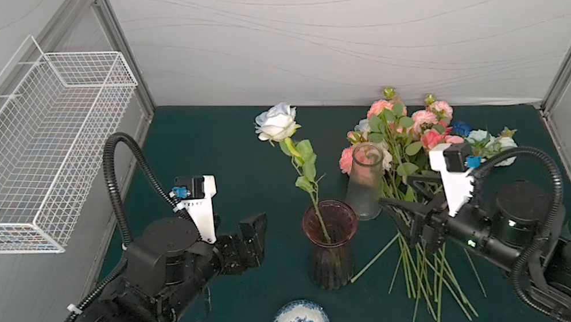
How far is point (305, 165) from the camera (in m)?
0.724
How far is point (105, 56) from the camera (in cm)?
77.8
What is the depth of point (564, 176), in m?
1.100
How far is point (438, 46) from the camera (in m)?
1.103
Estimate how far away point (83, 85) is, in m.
0.828
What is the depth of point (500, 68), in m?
1.183
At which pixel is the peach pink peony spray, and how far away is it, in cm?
(352, 137), 107.5 cm
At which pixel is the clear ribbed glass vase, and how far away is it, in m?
(364, 190), 0.971 m
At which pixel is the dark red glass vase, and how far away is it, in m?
(330, 224), 0.809 m
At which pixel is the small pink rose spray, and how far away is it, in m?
(387, 117), 1.108 m
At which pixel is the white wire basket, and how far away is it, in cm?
(19, 183), 68.5 cm
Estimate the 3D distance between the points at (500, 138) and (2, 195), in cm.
105.6
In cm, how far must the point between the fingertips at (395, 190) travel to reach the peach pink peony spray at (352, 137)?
44.5
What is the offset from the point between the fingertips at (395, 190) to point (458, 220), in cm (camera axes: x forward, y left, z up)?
-8.3, -7.3, -3.2
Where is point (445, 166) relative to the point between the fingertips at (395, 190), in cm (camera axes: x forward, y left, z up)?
-9.5, -5.1, 4.1
